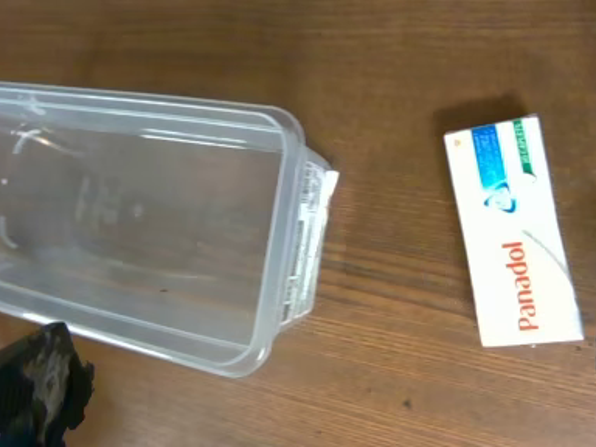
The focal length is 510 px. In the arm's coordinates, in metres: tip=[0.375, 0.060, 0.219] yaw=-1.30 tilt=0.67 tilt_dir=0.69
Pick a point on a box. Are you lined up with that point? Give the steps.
Box: pixel (519, 270)
Going straight down, the gripper lands at: (431, 284)
Offset right in the image ≈ 0.049 m
Offset up in the image ≈ 0.009 m
Image right, in the arm's axes = (cos(yaw), sin(yaw)) = (cos(-1.30), sin(-1.30)) = (0.267, -0.964)
Image up, in the arm's axes = (-sin(yaw), cos(yaw)) = (0.964, 0.267)
Move = offset right · image right + offset up · image up = 0.049 · (0.267, -0.964) + 0.009 · (0.964, 0.267) = (0.022, -0.045) m
Goal = tip + move = (0.375, 0.060) + (0.022, -0.045) = (0.397, 0.015) m
Length of the move = √(0.022² + (-0.045)²) = 0.050 m
Lined up (within 0.02 m)? 0.050 ≥ 0.02, so no
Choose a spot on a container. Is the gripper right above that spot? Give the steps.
Container: pixel (123, 207)
Going straight down, the gripper lands at: (431, 284)
Offset right in the image ≈ -0.235 m
Offset up in the image ≈ 0.052 m
Image right, in the arm's axes = (cos(yaw), sin(yaw)) = (cos(-1.30), sin(-1.30)) = (0.267, -0.964)
Image up, in the arm's axes = (-sin(yaw), cos(yaw)) = (0.964, 0.267)
Move = offset right · image right + offset up · image up = -0.235 · (0.267, -0.964) + 0.052 · (0.964, 0.267) = (-0.013, 0.240) m
Goal = tip + move = (0.375, 0.060) + (-0.013, 0.240) = (0.362, 0.300) m
Length of the move = √((-0.013)² + 0.240²) = 0.240 m
Lined up (within 0.02 m)? 0.240 ≥ 0.02, so no
